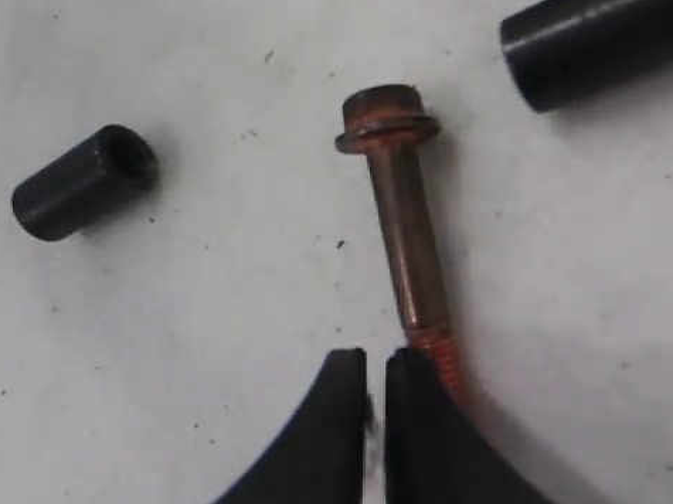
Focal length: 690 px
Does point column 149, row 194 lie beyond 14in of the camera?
no

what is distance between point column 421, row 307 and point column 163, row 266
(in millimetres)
around 77mm

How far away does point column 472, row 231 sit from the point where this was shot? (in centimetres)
around 13.2cm

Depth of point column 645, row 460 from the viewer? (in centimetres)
around 11.5cm

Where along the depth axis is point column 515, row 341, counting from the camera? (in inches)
around 5.0in

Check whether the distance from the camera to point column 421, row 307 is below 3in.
no

